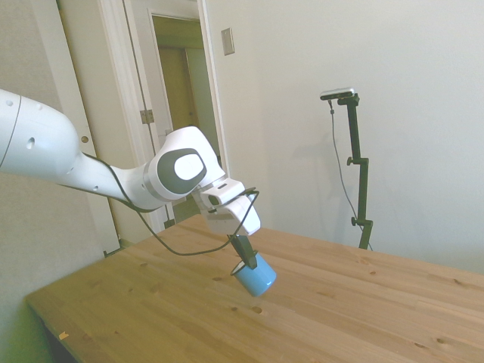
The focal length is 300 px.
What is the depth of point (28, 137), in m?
0.384
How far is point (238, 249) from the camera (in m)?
0.685
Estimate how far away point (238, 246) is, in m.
0.676
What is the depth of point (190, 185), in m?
0.562
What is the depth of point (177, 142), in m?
0.594
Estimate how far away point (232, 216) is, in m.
0.614
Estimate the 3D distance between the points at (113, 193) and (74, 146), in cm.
15.8
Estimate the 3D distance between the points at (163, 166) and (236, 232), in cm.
20.8
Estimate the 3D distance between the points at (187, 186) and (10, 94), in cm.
28.8
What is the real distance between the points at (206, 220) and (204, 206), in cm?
11.0
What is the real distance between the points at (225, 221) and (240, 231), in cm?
5.0
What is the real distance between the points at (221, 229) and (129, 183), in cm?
22.6
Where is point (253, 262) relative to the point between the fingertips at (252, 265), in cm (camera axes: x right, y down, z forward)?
0.1, -0.8, -0.9
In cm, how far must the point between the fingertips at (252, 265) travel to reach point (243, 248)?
5.5
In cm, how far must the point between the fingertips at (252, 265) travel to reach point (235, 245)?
6.1
